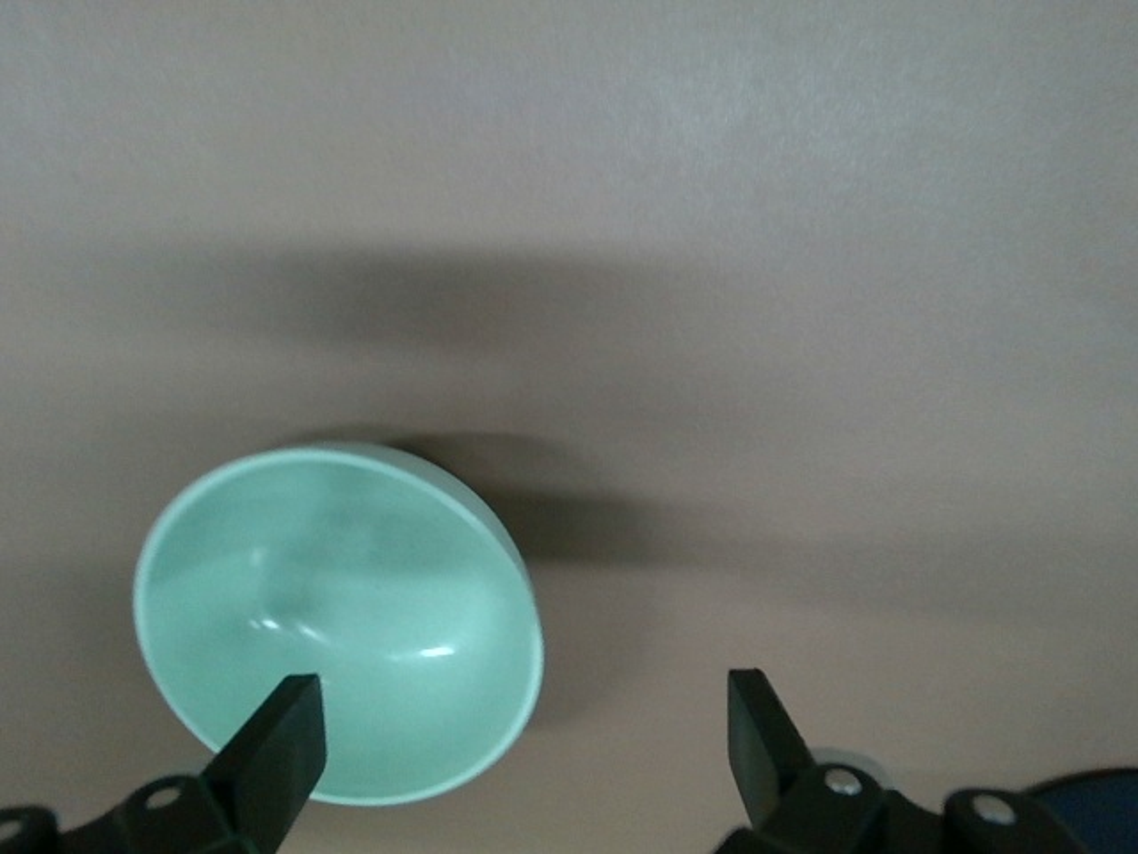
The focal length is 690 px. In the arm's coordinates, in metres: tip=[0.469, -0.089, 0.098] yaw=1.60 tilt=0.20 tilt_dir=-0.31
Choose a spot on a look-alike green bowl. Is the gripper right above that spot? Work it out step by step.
Look-alike green bowl: pixel (349, 564)
Where the gripper would land: (560, 503)
Error right in the image ≈ -0.085 m
Error up in the image ≈ -0.027 m
Image right, in the arm's axes = (cos(yaw), sin(yaw)) = (cos(1.60), sin(1.60)) = (-0.029, 1.000)
Image up, in the arm's axes = (-sin(yaw), cos(yaw)) = (-1.000, -0.029)
Move = error right · image right + error up · image up = -0.085 · (-0.029, 1.000) + (-0.027) · (-1.000, -0.029) = (0.029, -0.084) m
Goal = tip + move = (0.469, -0.089) + (0.029, -0.084) = (0.498, -0.173) m
Distance to move = √(0.029² + (-0.084)²) = 0.089 m
Lined up (within 0.02 m)? 0.089 ≥ 0.02, so no
